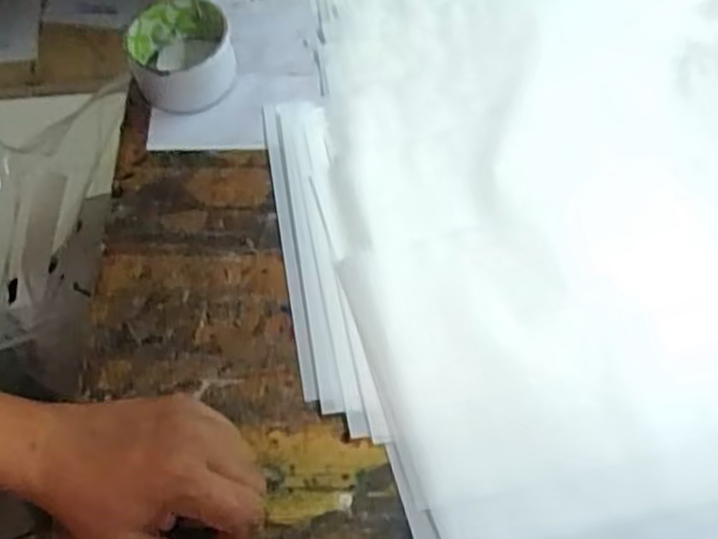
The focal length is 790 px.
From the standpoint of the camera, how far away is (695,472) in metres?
0.499

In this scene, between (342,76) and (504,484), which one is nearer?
(504,484)

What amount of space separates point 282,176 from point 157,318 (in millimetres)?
146

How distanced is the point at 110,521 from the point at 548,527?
0.815ft

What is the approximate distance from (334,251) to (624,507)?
0.237 metres

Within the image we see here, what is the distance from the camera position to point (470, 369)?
0.523m

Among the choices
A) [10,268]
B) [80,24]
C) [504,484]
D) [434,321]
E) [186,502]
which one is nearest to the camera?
[186,502]

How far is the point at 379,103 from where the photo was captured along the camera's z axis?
2.045ft

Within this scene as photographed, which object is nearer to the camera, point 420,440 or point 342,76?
point 420,440

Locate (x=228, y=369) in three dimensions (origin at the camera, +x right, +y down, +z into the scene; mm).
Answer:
(-85, 65, 506)

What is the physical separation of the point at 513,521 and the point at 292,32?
1.371ft

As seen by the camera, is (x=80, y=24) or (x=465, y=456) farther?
(x=80, y=24)

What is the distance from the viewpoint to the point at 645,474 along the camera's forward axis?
0.496 m

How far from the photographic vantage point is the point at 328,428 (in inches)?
19.40

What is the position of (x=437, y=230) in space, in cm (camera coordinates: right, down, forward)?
(5.3, -2.7, 56.8)

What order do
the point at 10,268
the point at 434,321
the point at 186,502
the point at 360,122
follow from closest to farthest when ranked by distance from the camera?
the point at 186,502 → the point at 434,321 → the point at 360,122 → the point at 10,268

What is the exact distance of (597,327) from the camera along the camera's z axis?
0.546 m

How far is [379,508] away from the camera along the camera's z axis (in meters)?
0.467

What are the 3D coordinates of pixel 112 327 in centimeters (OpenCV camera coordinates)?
(-16.7, 3.9, 51.9)

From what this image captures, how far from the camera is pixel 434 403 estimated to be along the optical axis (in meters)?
0.509

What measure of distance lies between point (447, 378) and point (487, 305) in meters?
0.062

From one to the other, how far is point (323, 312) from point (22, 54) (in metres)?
1.511

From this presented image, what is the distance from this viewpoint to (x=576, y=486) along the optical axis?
489 mm
